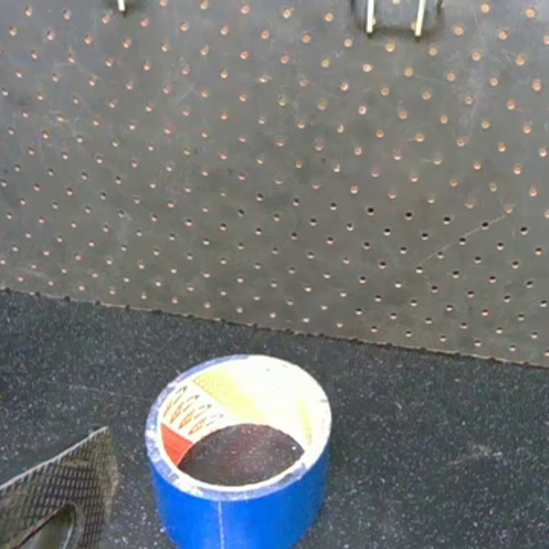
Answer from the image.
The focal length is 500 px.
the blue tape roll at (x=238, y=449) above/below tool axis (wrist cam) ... 15.0 cm down
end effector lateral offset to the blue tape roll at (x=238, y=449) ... 6.6 cm to the left
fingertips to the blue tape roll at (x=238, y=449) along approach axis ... 13.4 cm
